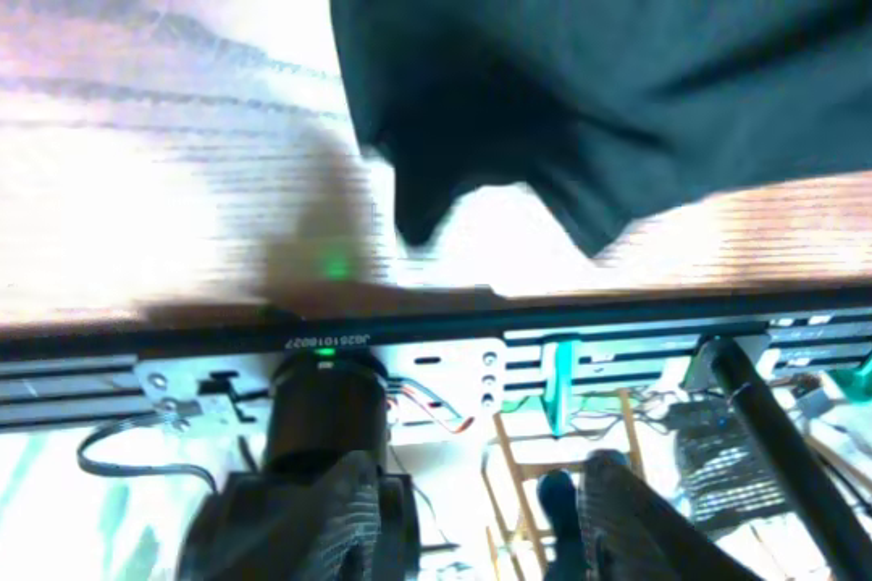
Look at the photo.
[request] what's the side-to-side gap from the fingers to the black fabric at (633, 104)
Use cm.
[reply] right 7.2
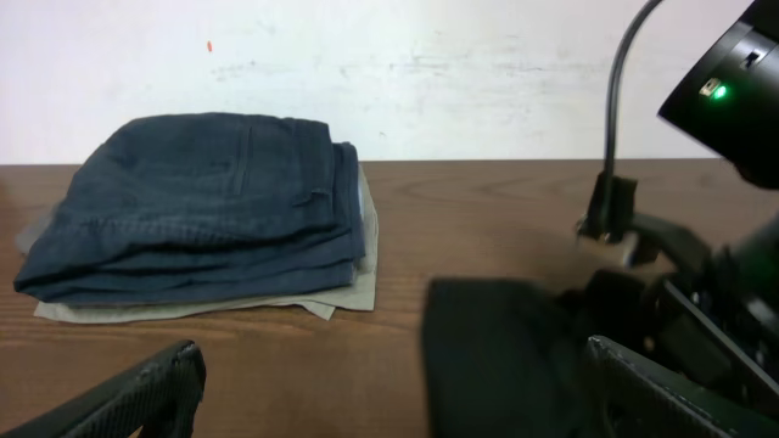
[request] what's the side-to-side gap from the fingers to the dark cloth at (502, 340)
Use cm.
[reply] right 8.6
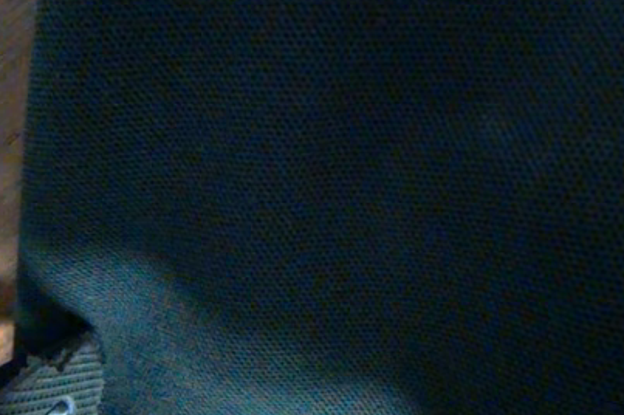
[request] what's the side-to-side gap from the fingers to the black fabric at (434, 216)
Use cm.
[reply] right 1.4
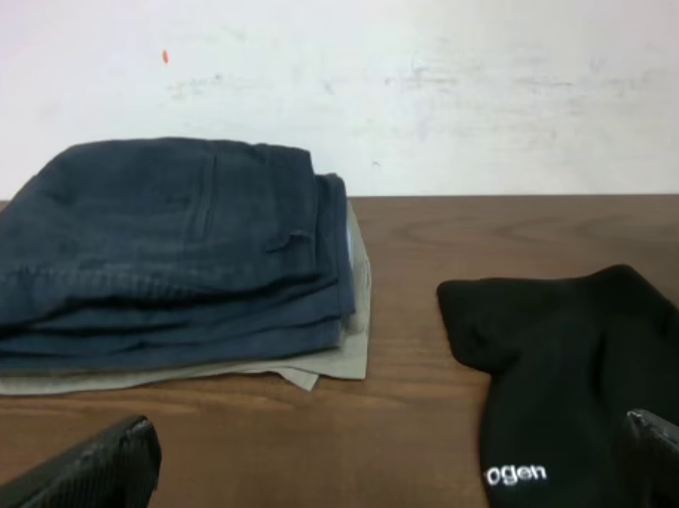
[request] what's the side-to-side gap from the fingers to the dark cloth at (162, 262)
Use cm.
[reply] left 15.3
